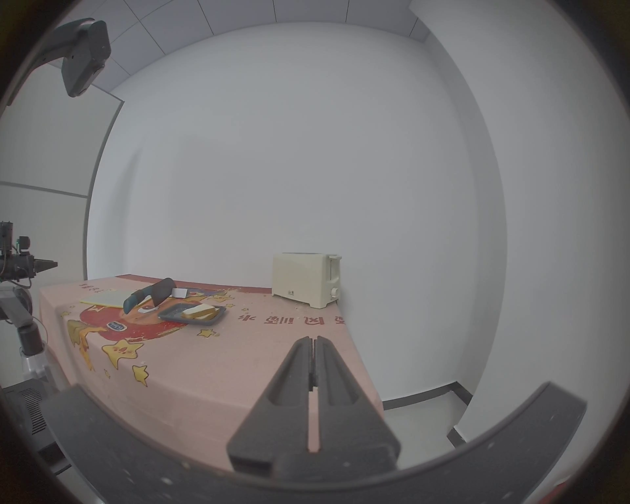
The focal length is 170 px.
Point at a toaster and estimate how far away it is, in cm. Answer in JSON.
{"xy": [309, 279], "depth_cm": 51.1}
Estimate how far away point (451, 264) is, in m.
0.75
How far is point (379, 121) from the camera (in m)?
0.74
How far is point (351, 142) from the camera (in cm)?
74.1
